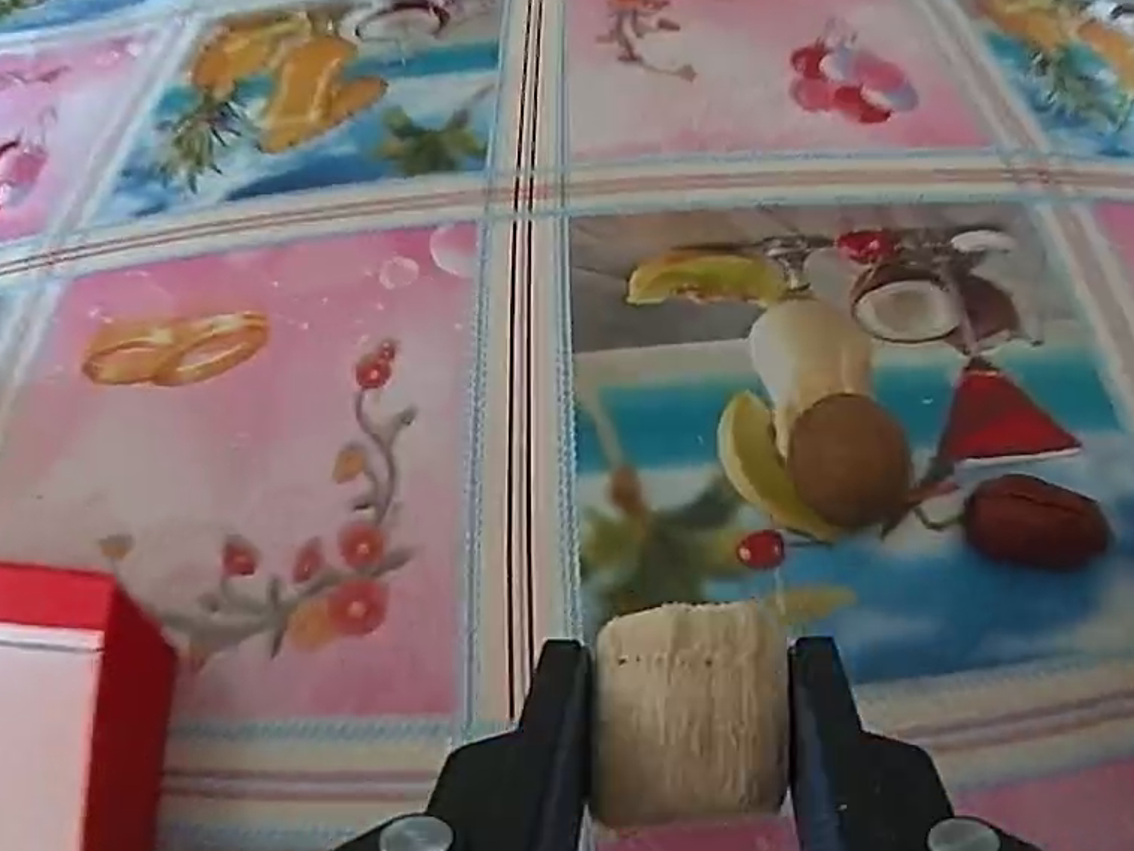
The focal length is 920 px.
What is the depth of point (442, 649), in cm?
15.5
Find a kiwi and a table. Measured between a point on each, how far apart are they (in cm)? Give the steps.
Kiwi: pixel (846, 462), depth ≈ 15.9 cm
Table: pixel (331, 412), depth ≈ 18.5 cm
Gap across the image ≈ 10.3 cm
Depth gap = 18.5 − 15.9 = 2.6 cm
Total distance = √(gap across the image² + depth gap²) = √(10.3² + 2.6²) = 10.6 cm
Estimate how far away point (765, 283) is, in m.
0.207
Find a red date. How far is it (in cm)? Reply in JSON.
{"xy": [1033, 524], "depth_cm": 16.6}
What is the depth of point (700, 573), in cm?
16.5
